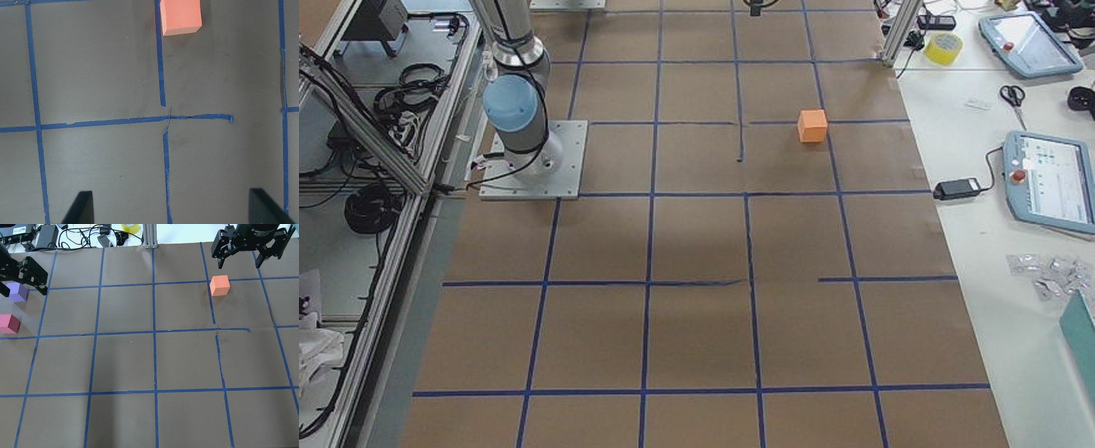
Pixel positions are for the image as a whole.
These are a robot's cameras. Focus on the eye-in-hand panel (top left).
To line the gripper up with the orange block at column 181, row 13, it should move 4 cm right and 18 cm up.
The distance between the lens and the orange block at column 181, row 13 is 43 cm.
